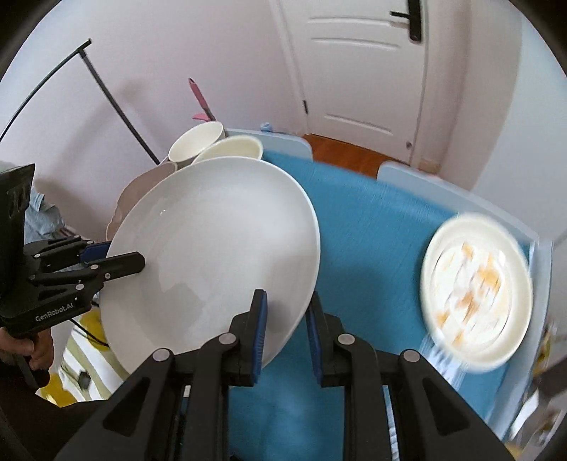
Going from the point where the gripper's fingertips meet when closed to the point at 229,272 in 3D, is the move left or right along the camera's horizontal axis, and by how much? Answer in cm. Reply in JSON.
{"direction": "left", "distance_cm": 3.9}

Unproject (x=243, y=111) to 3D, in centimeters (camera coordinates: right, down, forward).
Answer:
(-20.7, -67.6, 98.5)

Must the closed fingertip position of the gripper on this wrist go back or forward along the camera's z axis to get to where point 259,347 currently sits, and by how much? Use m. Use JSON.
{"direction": "back", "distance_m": 0.051}

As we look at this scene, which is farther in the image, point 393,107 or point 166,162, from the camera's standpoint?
point 393,107

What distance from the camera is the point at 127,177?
657mm

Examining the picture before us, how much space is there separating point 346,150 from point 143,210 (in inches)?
56.26

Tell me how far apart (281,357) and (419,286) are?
0.508ft

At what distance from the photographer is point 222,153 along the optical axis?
30.4 centimetres

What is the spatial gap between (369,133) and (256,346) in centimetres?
146.6

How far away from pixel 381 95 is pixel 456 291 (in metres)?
1.194

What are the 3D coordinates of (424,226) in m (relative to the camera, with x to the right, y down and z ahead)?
(0.160, -0.016, 0.211)

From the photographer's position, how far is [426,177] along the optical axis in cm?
22.1

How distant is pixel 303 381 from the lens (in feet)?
0.574

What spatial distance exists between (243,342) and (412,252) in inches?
7.90

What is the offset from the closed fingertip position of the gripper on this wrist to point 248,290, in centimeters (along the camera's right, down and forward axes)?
(-2.4, -0.4, 1.1)

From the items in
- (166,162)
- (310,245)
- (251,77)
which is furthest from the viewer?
(251,77)

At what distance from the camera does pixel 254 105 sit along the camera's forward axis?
101.9 centimetres

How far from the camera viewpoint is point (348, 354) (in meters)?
0.068

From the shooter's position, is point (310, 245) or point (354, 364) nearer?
point (354, 364)

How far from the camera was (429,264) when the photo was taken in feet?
0.594

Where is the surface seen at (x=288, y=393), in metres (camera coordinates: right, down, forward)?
(0.004, 0.146, 0.172)

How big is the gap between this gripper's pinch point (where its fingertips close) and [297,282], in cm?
1.8

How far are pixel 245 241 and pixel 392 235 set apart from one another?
0.160 m

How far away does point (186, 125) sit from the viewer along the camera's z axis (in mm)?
773

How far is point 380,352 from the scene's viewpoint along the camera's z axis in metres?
0.071

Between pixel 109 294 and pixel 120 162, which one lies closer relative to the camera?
pixel 109 294

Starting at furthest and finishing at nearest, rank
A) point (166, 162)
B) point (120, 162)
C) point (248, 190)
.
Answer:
point (120, 162) > point (166, 162) > point (248, 190)
